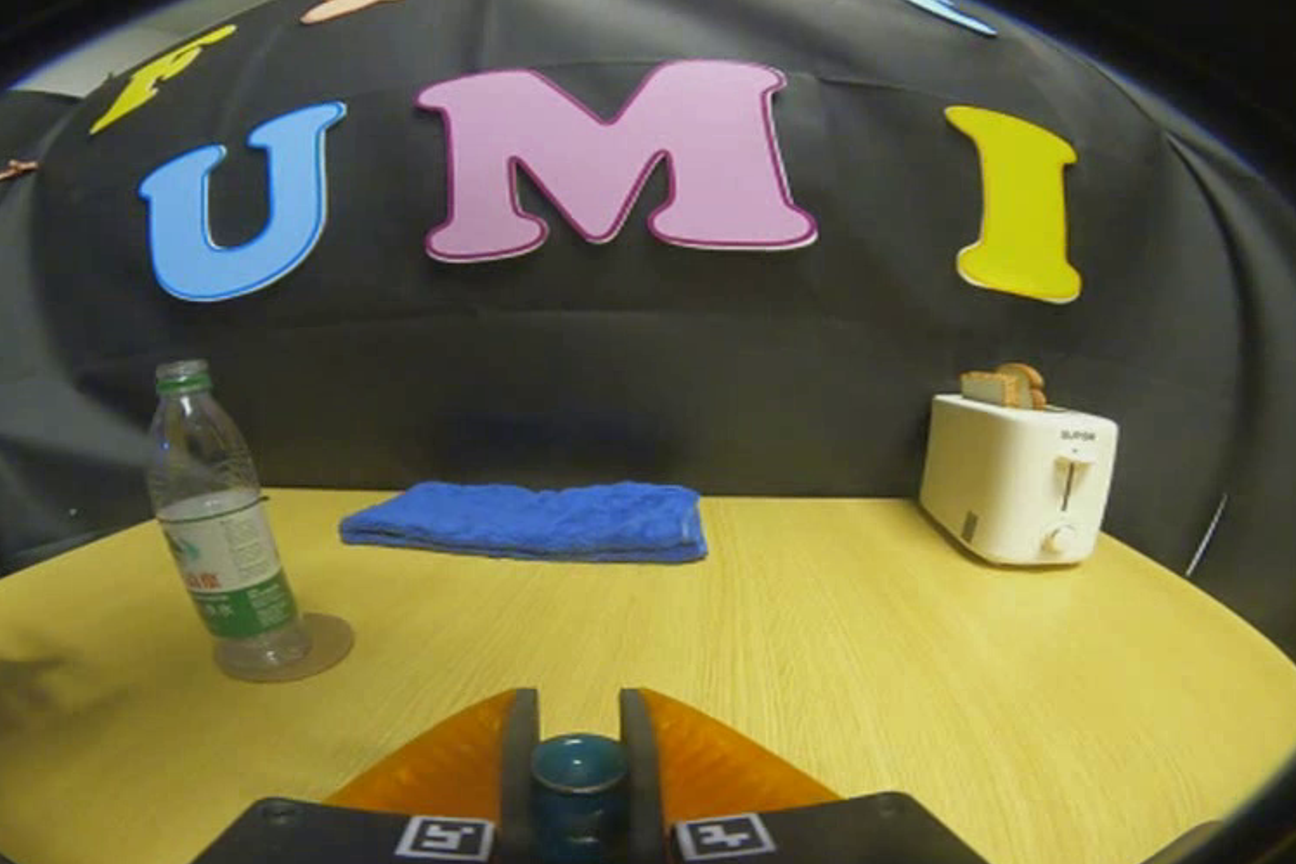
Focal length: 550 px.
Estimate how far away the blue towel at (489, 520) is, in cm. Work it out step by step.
Real size ≈ 33.8 cm
Edge pixels: (345, 518), (699, 523)
Size in the image = √((699 − 345)² + (523 − 518)²) = 354 px
Distance from the camera = focal length × real size / size in the image = 550 × 33.8 / 354 = 52.5 cm
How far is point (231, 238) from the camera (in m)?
0.49
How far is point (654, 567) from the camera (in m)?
0.45
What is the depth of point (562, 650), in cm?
32.7
